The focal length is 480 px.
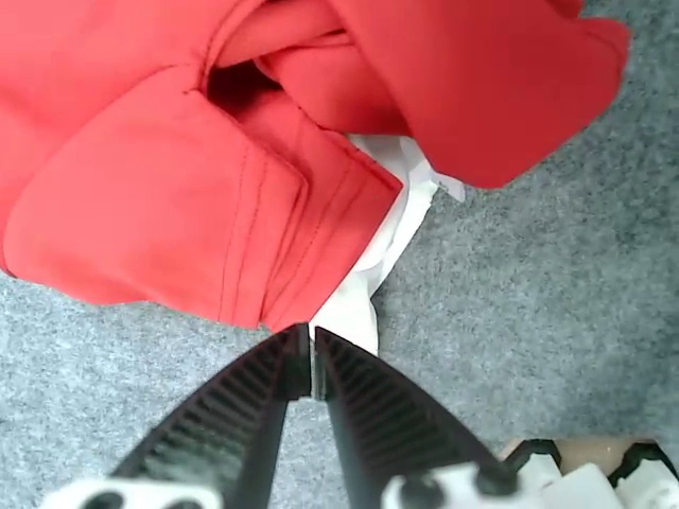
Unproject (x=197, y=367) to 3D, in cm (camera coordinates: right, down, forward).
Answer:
(-7.0, 5.6, 24.1)

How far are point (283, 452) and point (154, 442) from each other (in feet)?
0.62

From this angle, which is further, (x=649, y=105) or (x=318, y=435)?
(x=318, y=435)

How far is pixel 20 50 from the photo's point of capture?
0.14 metres

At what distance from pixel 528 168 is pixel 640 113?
98 mm

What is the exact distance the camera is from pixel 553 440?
0.804ft

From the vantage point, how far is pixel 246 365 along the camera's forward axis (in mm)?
108

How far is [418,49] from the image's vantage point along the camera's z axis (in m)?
0.11

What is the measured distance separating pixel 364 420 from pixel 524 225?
5.87 inches

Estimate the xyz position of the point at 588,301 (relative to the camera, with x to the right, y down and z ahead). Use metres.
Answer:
(0.115, 0.021, 0.220)

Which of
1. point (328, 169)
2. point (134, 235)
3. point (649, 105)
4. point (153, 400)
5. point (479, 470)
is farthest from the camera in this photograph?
point (153, 400)

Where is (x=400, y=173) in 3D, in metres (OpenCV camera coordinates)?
(0.021, -0.027, 0.158)

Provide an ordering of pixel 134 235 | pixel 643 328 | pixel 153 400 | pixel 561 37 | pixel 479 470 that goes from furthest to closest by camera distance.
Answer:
pixel 153 400 → pixel 643 328 → pixel 134 235 → pixel 561 37 → pixel 479 470

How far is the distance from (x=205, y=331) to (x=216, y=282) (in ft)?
0.19

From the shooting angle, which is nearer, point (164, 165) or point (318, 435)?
point (164, 165)

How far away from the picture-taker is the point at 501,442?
0.24 m

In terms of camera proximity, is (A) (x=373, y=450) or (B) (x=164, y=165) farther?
(B) (x=164, y=165)

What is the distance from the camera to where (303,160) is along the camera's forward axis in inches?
5.41

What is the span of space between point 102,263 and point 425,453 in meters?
0.14

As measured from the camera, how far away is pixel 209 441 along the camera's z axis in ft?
0.27

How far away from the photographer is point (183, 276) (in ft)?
0.60

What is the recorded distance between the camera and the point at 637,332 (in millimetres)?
224

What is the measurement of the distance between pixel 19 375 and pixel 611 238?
29.5cm
